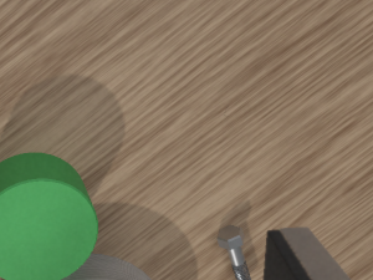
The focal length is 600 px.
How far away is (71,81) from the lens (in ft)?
0.871

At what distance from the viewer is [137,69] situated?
0.899ft

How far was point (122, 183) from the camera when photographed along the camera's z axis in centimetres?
29.3

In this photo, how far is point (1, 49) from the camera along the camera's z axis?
0.250 m

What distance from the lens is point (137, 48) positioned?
0.887 ft

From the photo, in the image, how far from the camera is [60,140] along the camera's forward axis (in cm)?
27.4

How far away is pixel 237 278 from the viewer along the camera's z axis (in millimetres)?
329
